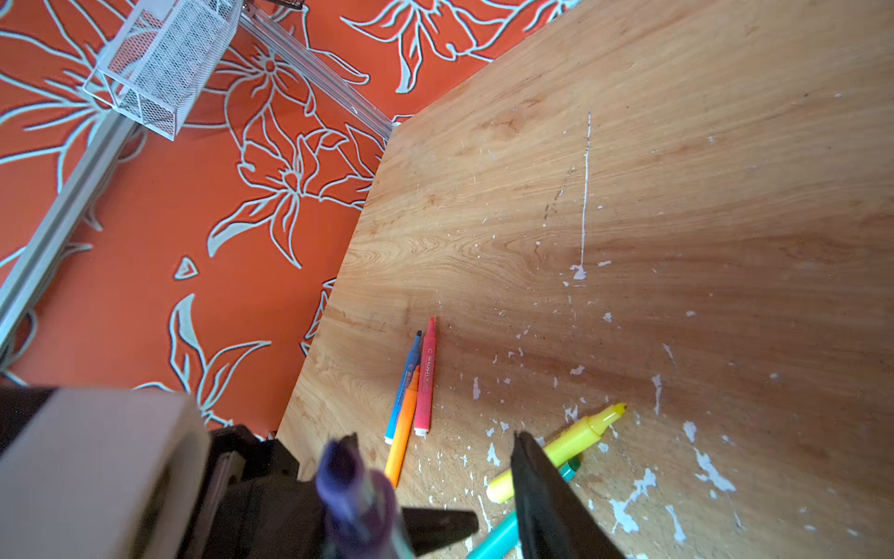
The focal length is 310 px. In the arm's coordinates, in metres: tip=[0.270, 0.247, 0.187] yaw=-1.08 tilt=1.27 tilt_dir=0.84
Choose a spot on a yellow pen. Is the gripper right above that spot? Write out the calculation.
Yellow pen: pixel (582, 435)
Going straight down, the gripper lands at: (433, 449)
Gap right in the picture ≈ -0.025 m, ignoring height (the point only appears right of the landing spot because of the viewpoint)
Gap up in the picture ≈ 0.027 m
Picture right, in the arm's axes = (cos(yaw), sin(yaw)) = (cos(-1.08), sin(-1.08)) = (0.471, -0.882)
Picture up, in the arm's axes = (-sin(yaw), cos(yaw)) = (0.882, 0.471)
Move = gap right × picture right + gap up × picture up = -0.025 × (0.471, -0.882) + 0.027 × (0.882, 0.471) = (0.012, 0.035) m
Goal = tip + move = (0.270, 0.247) + (0.012, 0.035) = (0.282, 0.282) m
Length of the move = √(0.012² + 0.035²) = 0.037 m
Lined up (within 0.02 m)? 0.037 ≥ 0.02, so no
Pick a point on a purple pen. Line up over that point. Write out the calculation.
Purple pen: pixel (364, 522)
Going straight down, the gripper lands at: (433, 449)
Gap right in the picture ≈ 0.006 m, ignoring height (the point only appears left of the landing spot because of the viewpoint)
Gap up in the picture ≈ -0.017 m
Picture right, in the arm's axes = (cos(yaw), sin(yaw)) = (cos(-1.08), sin(-1.08)) = (0.471, -0.882)
Picture up, in the arm's axes = (-sin(yaw), cos(yaw)) = (0.882, 0.471)
Move = gap right × picture right + gap up × picture up = 0.006 × (0.471, -0.882) + (-0.017) × (0.882, 0.471) = (-0.012, -0.013) m
Goal = tip + move = (0.270, 0.247) + (-0.012, -0.013) = (0.258, 0.234) m
Length of the move = √((-0.012)² + (-0.013)²) = 0.018 m
Lined up before the move (within 0.02 m)? 0.018 < 0.02, so yes
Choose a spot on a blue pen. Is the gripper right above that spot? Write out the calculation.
Blue pen: pixel (414, 357)
Going straight down, the gripper lands at: (433, 449)
Gap right in the picture ≈ -0.206 m
Gap up in the picture ≈ 0.135 m
Picture right, in the arm's axes = (cos(yaw), sin(yaw)) = (cos(-1.08), sin(-1.08)) = (0.471, -0.882)
Picture up, in the arm's axes = (-sin(yaw), cos(yaw)) = (0.882, 0.471)
Move = gap right × picture right + gap up × picture up = -0.206 × (0.471, -0.882) + 0.135 × (0.882, 0.471) = (0.022, 0.245) m
Goal = tip + move = (0.270, 0.247) + (0.022, 0.245) = (0.292, 0.492) m
Length of the move = √(0.022² + 0.245²) = 0.246 m
Lined up (within 0.02 m)? 0.246 ≥ 0.02, so no
